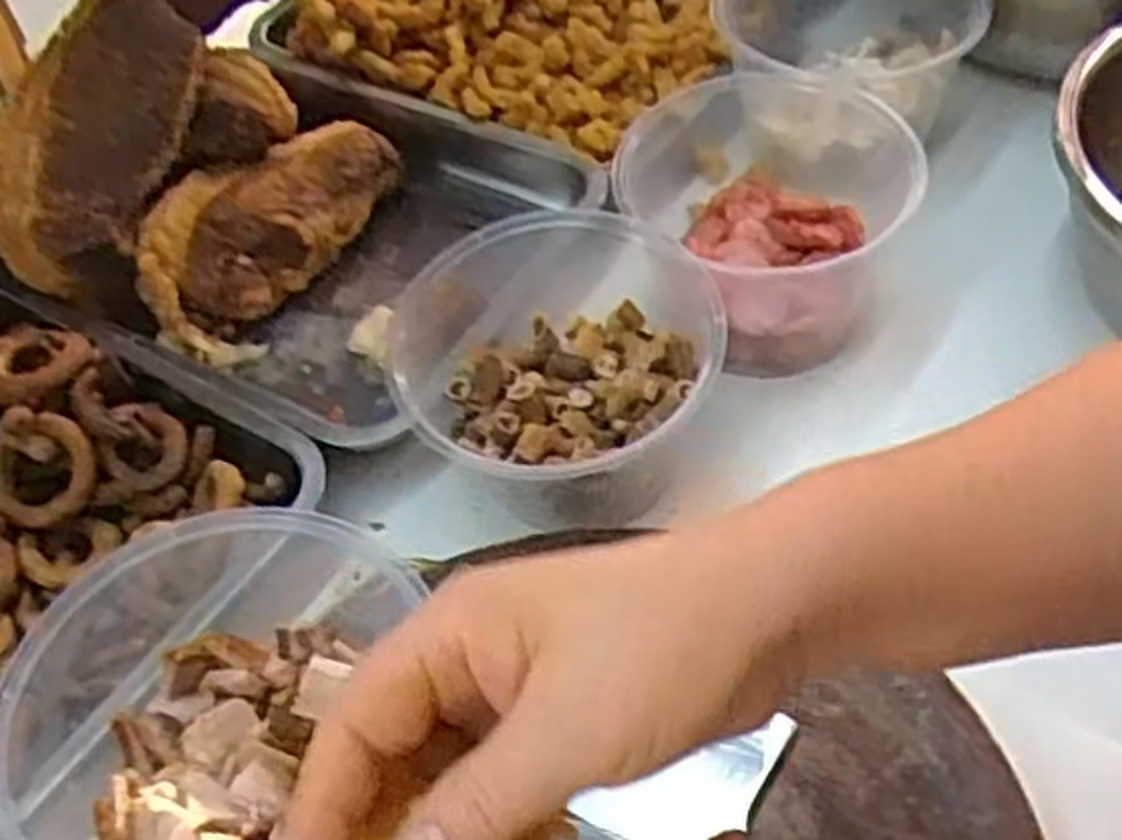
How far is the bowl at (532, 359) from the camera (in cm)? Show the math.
Edges: (385, 340), (728, 340)
Actual size ≈ 17.7 cm
Size in the image = 728 - 385 = 343 px
Focal length ≈ 1190 px
Distance from the camera = focal length × actual size / size in the image = 1190 × 17.7 / 343 = 61.4 cm
